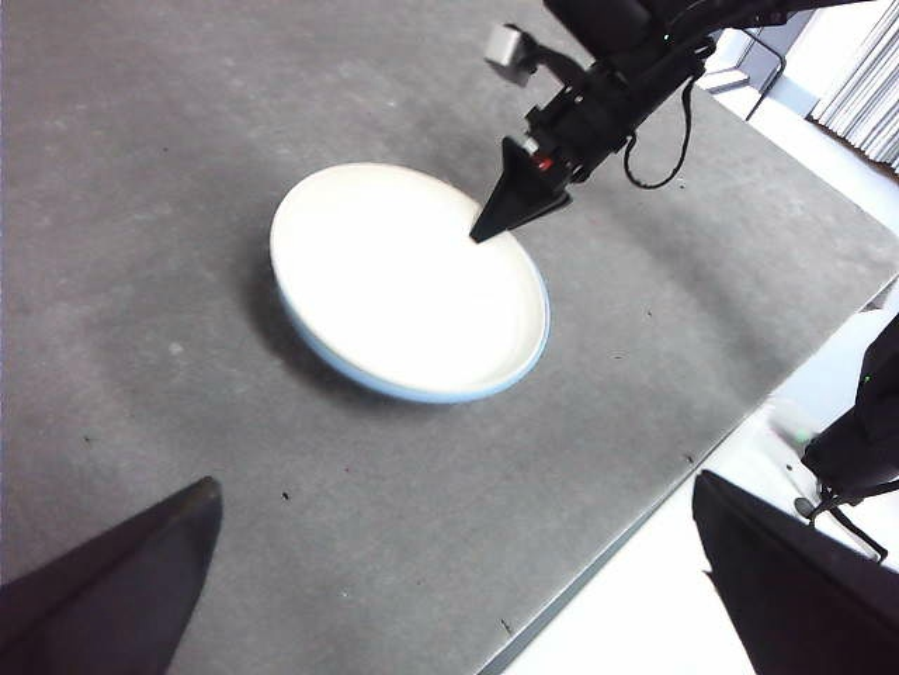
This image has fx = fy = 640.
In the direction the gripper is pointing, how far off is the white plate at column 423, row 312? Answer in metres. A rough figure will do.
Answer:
About 0.36 m, forward only.
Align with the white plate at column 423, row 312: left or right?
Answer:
Pretty sure it's left.
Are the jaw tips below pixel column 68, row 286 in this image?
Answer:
Yes.
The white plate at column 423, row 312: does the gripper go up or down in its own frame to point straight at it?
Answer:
You'd move down.
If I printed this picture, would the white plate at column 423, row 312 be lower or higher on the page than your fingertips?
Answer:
The white plate at column 423, row 312 is higher in the picture.
